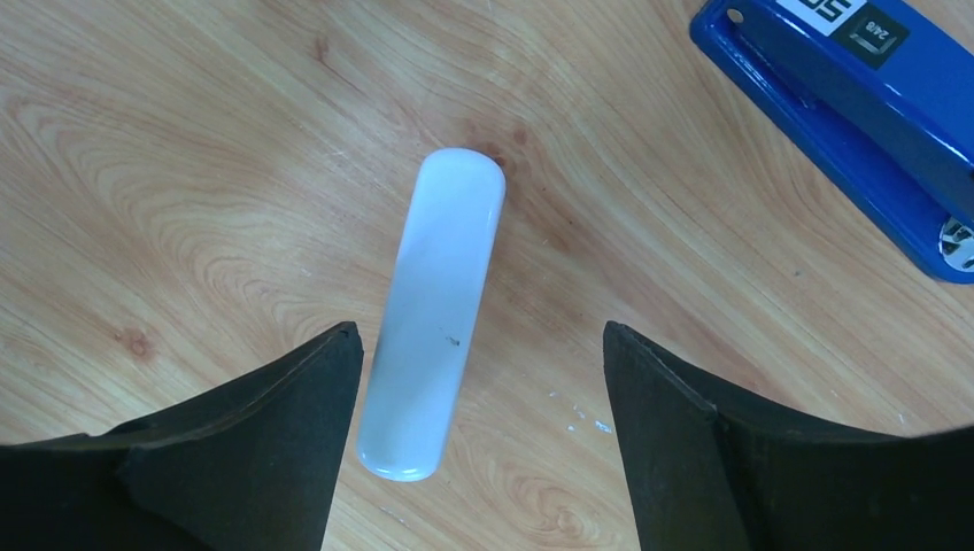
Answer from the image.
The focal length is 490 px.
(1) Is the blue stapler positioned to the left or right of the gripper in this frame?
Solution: From what I can see, right.
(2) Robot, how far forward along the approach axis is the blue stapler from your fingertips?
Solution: Still 0.051 m.
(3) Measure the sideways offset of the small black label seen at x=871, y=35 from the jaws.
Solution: 0.115 m to the right, approximately.
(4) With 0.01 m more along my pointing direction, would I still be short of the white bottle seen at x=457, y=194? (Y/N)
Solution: Y
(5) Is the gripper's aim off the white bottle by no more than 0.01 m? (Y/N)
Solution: N
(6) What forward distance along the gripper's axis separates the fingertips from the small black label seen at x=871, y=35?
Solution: 0.058 m ahead.
